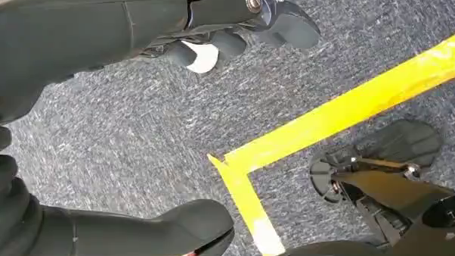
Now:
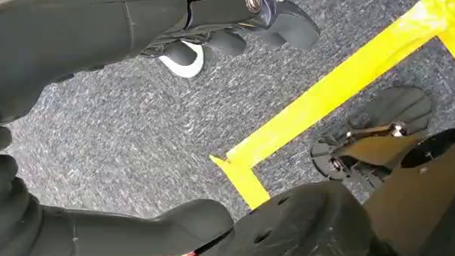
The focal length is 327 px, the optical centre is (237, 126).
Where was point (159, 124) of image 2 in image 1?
[161, 114]
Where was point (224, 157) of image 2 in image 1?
[221, 158]
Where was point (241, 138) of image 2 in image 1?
[242, 143]
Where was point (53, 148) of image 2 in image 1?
[46, 118]
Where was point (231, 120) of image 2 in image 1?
[235, 123]
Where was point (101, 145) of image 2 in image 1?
[98, 124]
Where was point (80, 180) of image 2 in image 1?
[70, 155]
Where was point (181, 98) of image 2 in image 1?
[187, 92]
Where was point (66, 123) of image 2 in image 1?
[64, 95]
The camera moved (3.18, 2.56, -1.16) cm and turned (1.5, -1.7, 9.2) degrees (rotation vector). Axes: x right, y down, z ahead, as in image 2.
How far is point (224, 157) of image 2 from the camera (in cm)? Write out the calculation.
Same point in image 1: (221, 158)
Lens distortion: small
Without the rotation = (221, 158) rotated by (-1.5, 1.7, -9.2) degrees = (237, 168)
Parallax in x = 237 − 224 = 13 px
Pixels from centre = 237 − 237 = 0 px
Depth = (focal length × move right − pixels from centre × move ahead) / parallax = (327 × 3.18 − 0 × (-1.16)) / 13 = (1039.86 − 0) / 13 = 1039.86 / 13 = 80.0 cm
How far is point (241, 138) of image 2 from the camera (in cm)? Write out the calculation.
Same point in image 1: (242, 143)
Lens distortion: small
Without the rotation = (242, 143) rotated by (-1.5, 1.7, -9.2) degrees = (255, 150)
Parallax in x = 255 − 241 = 14 px
Pixels from centre = 255 − 237 = 18 px
Depth = (focal length × move right − pixels from centre × move ahead) / parallax = (327 × 3.18 − 18 × (-1.16)) / 14 = (1039.86 − (-20.88)) / 14 = 1060.74 / 14 = 75.8 cm
